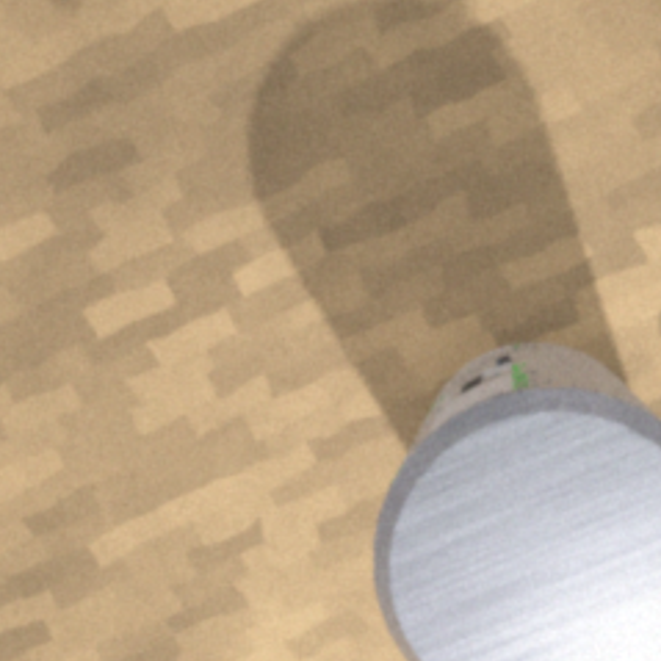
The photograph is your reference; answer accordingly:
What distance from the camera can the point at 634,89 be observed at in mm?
242

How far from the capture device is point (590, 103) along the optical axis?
245mm

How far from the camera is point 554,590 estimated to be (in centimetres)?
14.9

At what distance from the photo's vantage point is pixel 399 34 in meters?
0.256

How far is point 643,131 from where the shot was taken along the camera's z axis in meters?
0.242

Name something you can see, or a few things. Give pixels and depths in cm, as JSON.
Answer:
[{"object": "can", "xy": [548, 543], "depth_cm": 14.9}]

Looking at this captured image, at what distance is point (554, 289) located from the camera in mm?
251
